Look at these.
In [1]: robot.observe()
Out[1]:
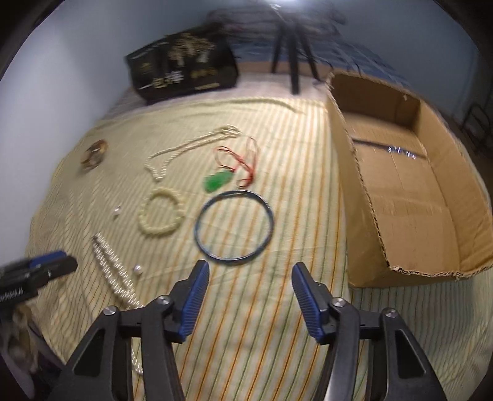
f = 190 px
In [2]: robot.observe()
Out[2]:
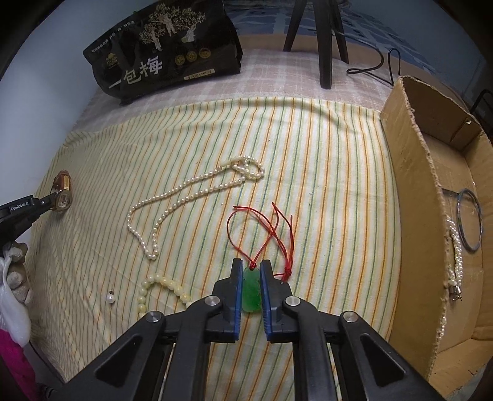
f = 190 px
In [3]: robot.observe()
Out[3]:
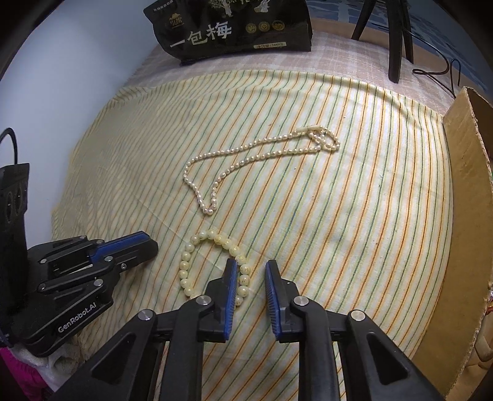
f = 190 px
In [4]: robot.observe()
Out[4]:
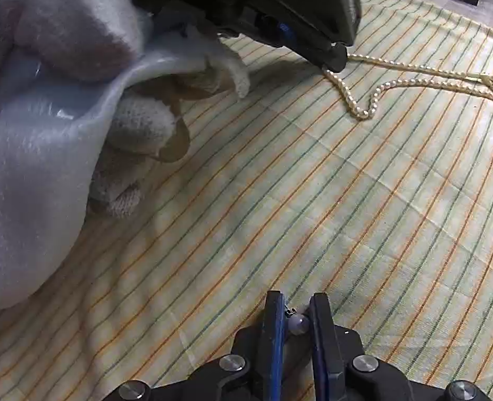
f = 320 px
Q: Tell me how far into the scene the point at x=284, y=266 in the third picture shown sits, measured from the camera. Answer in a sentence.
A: It's 4.8 in away.
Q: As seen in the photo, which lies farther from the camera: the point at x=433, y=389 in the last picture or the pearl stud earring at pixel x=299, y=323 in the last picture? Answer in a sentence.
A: The pearl stud earring at pixel x=299, y=323 in the last picture is the farther one.
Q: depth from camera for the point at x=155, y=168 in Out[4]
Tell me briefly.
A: Roughly 6.6 in.
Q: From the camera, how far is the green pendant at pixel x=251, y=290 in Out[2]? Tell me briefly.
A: Approximately 4.5 in.
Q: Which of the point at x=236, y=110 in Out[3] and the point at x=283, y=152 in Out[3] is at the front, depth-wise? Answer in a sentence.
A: It's the point at x=283, y=152 in Out[3].
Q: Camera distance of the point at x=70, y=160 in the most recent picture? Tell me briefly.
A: Around 3.1 in.
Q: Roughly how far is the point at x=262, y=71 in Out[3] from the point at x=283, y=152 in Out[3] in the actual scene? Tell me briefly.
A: 4.9 in or so.
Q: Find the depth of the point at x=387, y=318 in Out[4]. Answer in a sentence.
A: That's 4.3 in.
